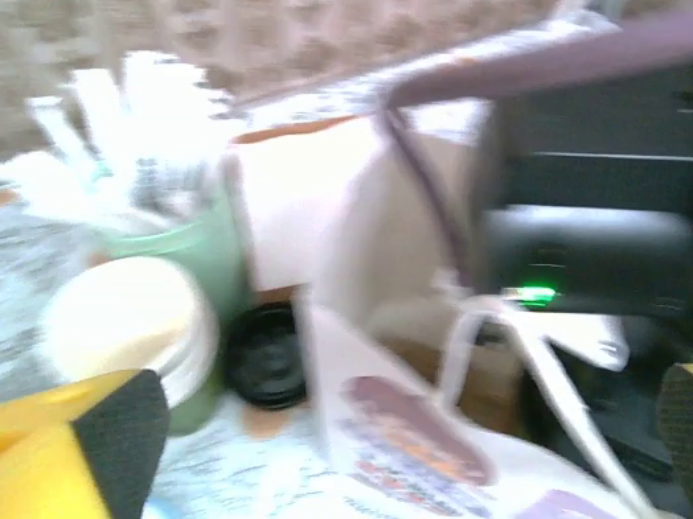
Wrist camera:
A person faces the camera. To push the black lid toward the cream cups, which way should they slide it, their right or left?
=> right
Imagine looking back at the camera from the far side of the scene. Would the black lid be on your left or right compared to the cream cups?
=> left
